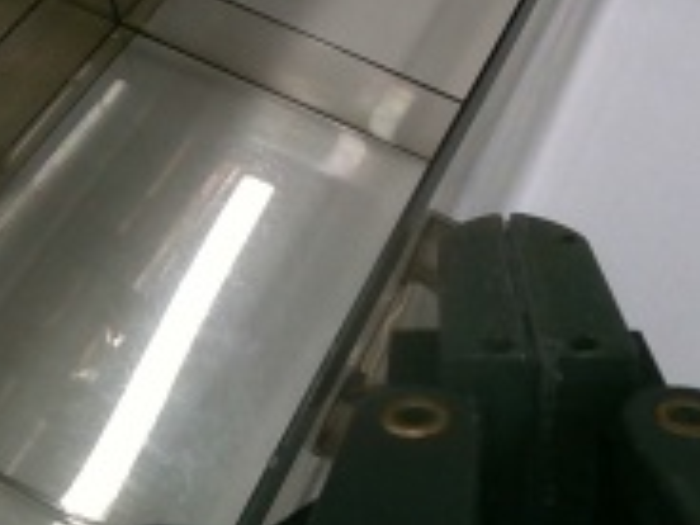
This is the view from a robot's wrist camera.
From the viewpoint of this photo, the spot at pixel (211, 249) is 5.0 inches away.
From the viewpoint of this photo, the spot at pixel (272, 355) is 4.7 inches away.
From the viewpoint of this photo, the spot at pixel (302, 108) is 5.5 inches away.
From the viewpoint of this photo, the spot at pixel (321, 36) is 5.7 inches away.
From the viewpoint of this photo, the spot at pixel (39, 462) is 4.4 inches away.
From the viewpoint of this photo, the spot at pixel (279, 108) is 5.5 inches away.
